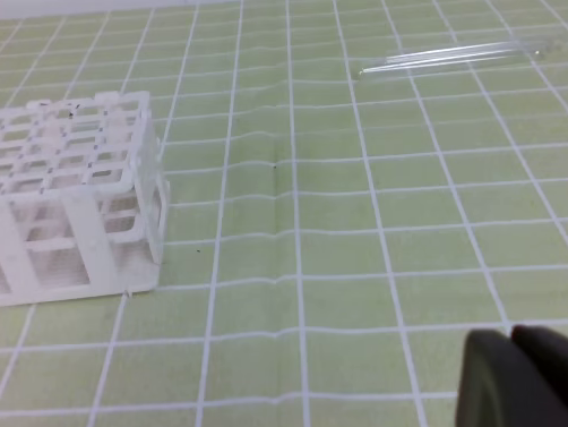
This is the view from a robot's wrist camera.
**Question:** camera to the test tube located at 456,56 distance pls
I need it in millimetres.
**Answer:** 584

**Question:** Estimate how far from the lens the point at 86,383 is. I need it in millimetres.
**Answer:** 310

**Question:** Can you tell me whether the point at 452,170 or the point at 428,403 is closer to the camera?
**Answer:** point at 428,403

**Question:** Quick one: depth of the point at 318,17 in millimetres?
**Answer:** 685

**Question:** By what amount is the point at 190,240 deeper than the point at 233,379 in millimetres?
**Answer:** 89

**Question:** Tell me how far it is between the test tube located at 456,56 and the point at 190,240. I need it in millimetres.
**Answer:** 307

**Question:** what depth is the point at 62,314 at
I need it in millimetres.
**Answer:** 350

